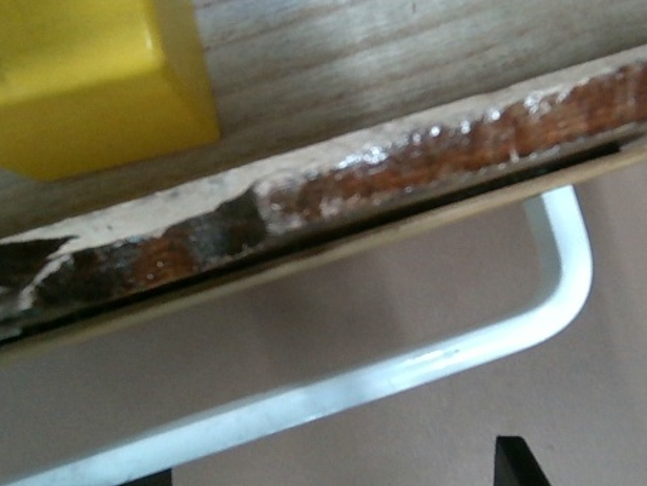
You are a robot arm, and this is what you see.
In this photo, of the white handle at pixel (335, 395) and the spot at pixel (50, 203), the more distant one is the spot at pixel (50, 203).
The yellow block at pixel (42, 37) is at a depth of 14.7 centimetres.
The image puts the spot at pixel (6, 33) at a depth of 14.7 centimetres.
